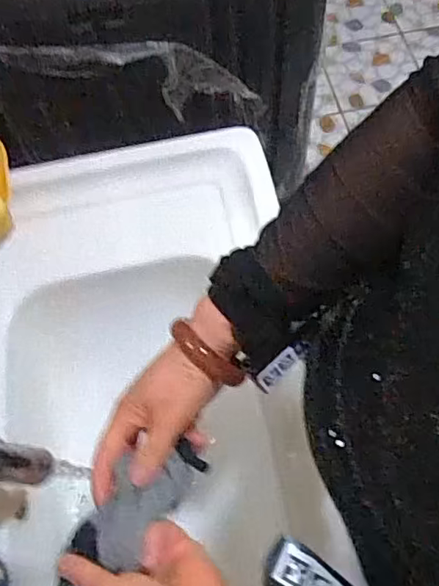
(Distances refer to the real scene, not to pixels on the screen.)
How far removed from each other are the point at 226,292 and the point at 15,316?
1.152ft

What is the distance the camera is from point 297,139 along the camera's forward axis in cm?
99.6

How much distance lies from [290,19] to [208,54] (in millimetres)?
131

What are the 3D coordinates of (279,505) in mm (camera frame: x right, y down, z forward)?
(62, 217, 559)

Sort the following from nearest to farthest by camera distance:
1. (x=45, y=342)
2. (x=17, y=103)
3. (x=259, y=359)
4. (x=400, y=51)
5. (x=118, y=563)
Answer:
(x=118, y=563), (x=259, y=359), (x=45, y=342), (x=17, y=103), (x=400, y=51)

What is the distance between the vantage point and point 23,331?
2.176 ft

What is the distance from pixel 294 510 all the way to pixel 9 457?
33.4cm

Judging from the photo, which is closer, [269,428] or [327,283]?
[327,283]

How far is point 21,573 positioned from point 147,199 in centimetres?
44.7

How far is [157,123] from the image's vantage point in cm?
88.8

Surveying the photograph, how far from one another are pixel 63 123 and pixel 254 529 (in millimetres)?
662

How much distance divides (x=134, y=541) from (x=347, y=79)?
5.443 feet

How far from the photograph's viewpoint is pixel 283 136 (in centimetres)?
97.6

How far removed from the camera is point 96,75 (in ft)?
2.59

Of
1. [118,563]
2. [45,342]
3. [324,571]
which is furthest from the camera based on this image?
[45,342]

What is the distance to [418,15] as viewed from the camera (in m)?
1.94

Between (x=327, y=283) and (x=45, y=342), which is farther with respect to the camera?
(x=45, y=342)

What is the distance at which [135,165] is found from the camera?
69.6cm

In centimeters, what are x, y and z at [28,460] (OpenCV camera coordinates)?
(-11.5, 10.0, 32.9)

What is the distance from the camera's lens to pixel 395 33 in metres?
1.91

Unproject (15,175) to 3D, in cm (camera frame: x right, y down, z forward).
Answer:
(-25.6, -14.9, 68.7)

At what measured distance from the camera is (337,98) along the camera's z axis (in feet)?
5.62

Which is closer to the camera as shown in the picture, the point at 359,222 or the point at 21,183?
the point at 359,222
